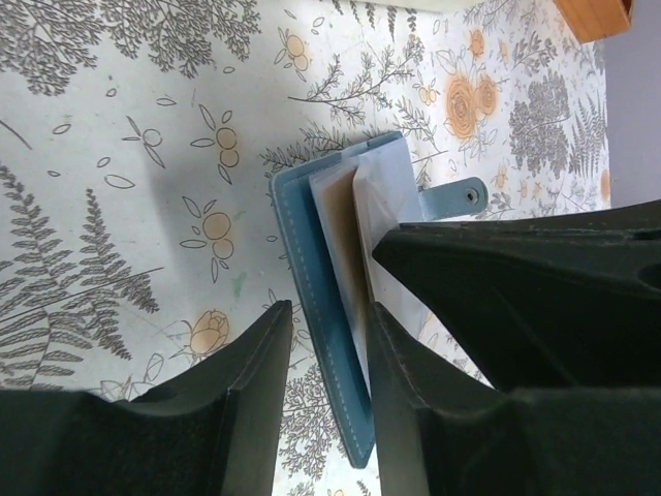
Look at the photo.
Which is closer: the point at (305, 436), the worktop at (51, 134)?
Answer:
The worktop at (51, 134)
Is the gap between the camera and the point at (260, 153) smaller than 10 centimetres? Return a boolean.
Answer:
False
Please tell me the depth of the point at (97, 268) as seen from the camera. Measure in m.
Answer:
About 0.152 metres
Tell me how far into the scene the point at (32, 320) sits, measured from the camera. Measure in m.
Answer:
About 0.140 metres
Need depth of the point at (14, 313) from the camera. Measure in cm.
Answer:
About 13.6 centimetres
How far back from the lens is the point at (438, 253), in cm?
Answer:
About 13.6 centimetres
